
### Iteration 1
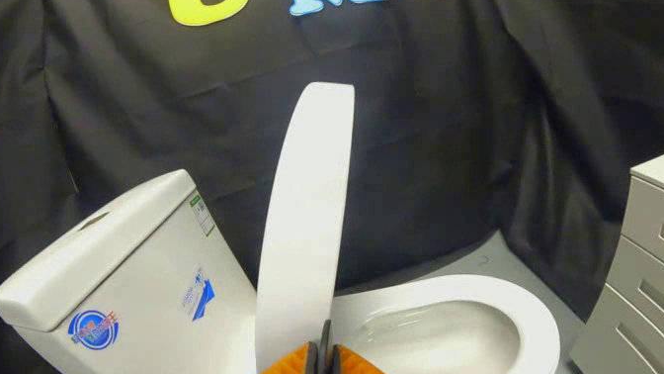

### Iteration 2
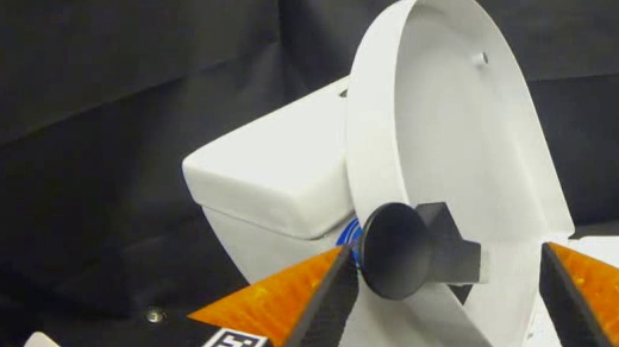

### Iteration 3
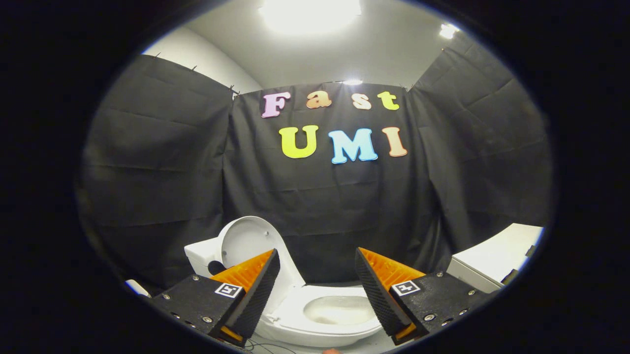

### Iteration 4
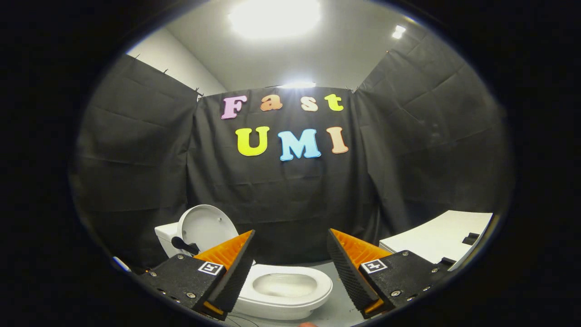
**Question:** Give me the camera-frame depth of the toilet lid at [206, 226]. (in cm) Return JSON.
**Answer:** {"result_cm": 48.4}

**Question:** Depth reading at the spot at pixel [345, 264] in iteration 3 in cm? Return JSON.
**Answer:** {"result_cm": 108.2}

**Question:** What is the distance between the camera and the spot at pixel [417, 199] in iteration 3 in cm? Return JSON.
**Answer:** {"result_cm": 116.2}

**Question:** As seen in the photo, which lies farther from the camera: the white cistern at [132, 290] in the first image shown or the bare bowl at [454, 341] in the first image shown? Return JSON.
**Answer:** {"result": "bare bowl"}

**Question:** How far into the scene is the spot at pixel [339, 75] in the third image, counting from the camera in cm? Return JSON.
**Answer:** {"result_cm": 234.2}

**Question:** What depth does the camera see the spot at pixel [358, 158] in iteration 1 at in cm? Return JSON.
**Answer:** {"result_cm": 108.5}

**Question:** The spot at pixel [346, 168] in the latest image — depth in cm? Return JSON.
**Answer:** {"result_cm": 135.4}

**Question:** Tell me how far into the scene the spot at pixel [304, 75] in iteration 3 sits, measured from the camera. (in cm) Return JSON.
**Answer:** {"result_cm": 244.3}

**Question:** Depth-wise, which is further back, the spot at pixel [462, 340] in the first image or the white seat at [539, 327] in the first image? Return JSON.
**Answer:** {"result": "spot at pixel [462, 340] in the first image"}

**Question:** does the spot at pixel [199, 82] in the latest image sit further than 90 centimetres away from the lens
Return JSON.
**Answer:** {"result": true}

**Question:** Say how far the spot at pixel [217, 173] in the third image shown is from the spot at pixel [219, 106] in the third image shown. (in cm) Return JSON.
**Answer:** {"result_cm": 76.1}

